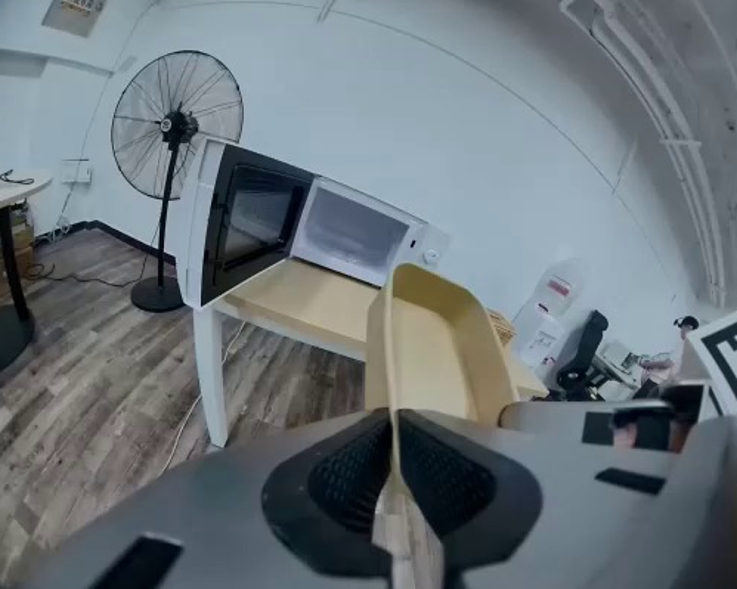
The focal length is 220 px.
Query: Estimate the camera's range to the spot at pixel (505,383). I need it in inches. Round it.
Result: About 6 inches.
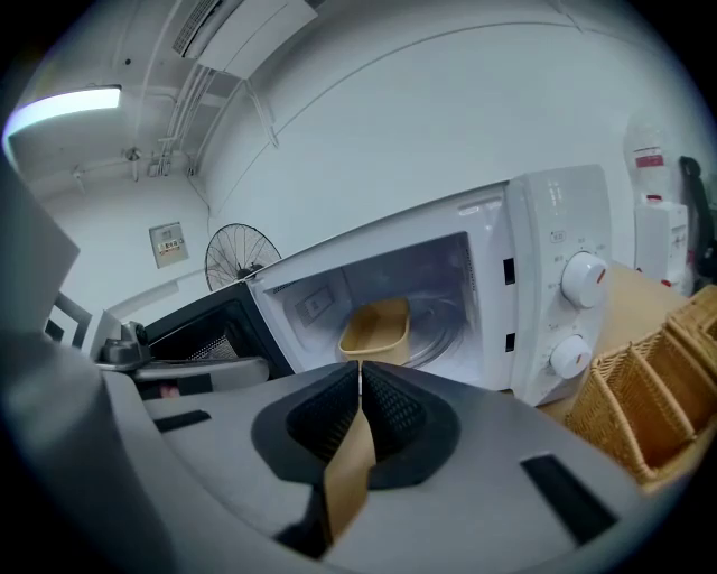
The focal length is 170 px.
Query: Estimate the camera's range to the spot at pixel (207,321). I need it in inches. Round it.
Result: About 7 inches.
